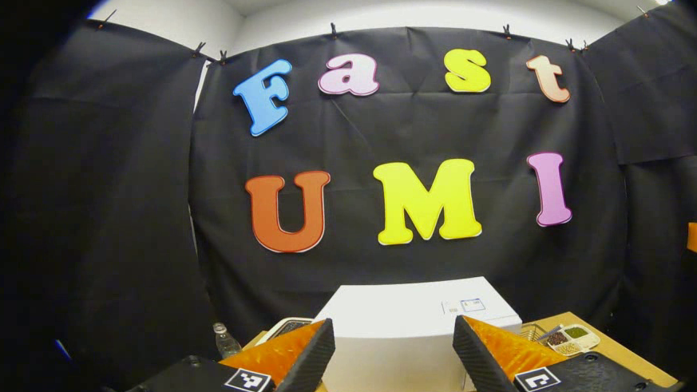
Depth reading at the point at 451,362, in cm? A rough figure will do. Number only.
33
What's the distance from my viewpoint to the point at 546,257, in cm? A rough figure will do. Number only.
66
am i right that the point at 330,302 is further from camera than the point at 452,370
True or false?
true
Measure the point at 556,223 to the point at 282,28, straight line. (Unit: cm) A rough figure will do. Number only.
149
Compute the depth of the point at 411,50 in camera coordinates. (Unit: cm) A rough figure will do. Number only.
82
